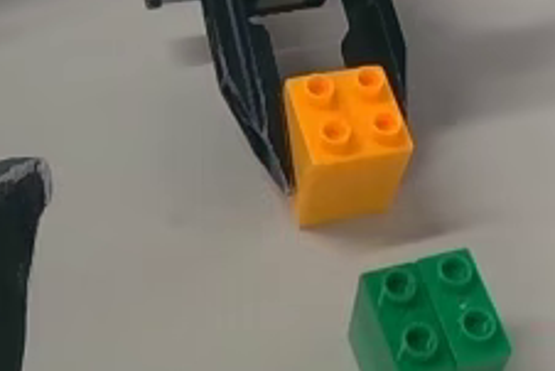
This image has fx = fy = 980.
Query: What camera-frame translation would place the orange-yellow cube at pixel (352, 146) exactly where the green cube at pixel (428, 337) is (left/right, up/down, forward/back)? I need it in meters.
Result: right by 0.017 m, down by 0.045 m, back by 0.032 m
Query: Is the orange-yellow cube at pixel (352, 146) too wide for the robot's fingers, which open to 0.02 m? Answer yes or no.
Result: yes
